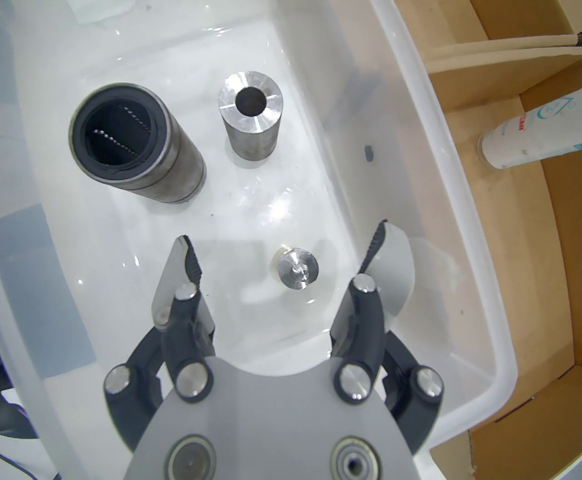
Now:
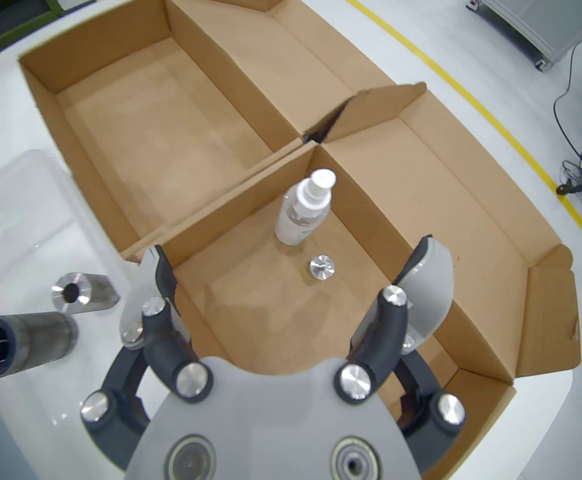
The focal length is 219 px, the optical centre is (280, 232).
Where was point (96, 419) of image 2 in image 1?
on the gripper
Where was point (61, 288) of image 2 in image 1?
[236, 89]
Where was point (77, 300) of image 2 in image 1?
[261, 114]
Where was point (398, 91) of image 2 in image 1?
out of view
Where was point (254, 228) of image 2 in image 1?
[454, 128]
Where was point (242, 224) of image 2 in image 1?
hidden
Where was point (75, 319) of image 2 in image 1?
[205, 160]
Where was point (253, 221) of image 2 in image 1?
[454, 119]
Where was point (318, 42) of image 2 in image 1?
out of view
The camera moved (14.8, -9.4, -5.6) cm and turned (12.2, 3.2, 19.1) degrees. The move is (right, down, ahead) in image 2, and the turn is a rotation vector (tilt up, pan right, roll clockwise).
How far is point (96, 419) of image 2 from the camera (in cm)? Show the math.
In image 1: it moves with the camera, so can't triangulate
Depth ≈ 6.1 cm
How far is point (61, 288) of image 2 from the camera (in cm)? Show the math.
In image 1: (236, 89)
Lens distortion: too large to triangulate
Depth ≈ 19.3 cm
